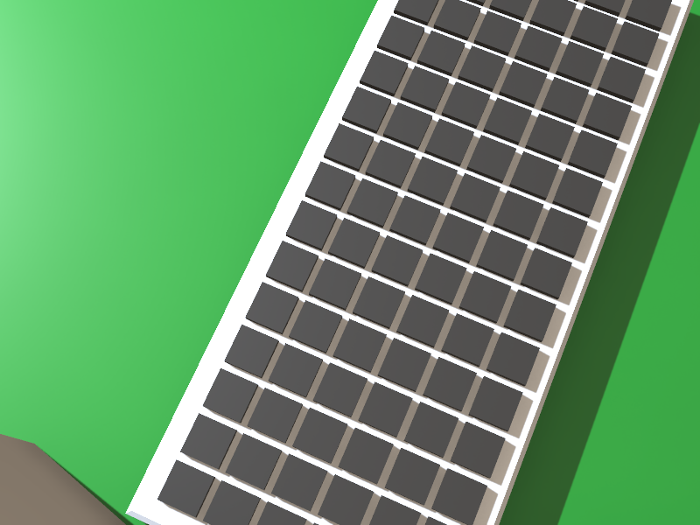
(1) Compute the depth of the keyboard at (419, 269) in camera coordinates. (Unit: cm) Round it. Format: JSON
Solution: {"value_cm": 36}
(2) Pixel (374, 435): less than 20 centimeters from camera? Format: JSON
Solution: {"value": false}
(3) How far are pixel (23, 272) and the keyboard at (419, 269) from each other? (Unit: cm) Round it. Format: JSON
Solution: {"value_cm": 17}
(4) what's the real distance pixel (311, 477) to pixel (378, 118)
(Unit: cm) Round it. Format: JSON
Solution: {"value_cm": 15}
